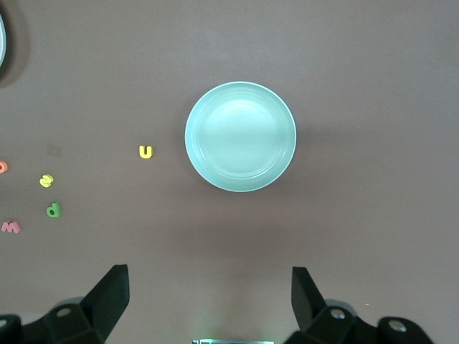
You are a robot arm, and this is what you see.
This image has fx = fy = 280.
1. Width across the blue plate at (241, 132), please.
around 19.8 cm
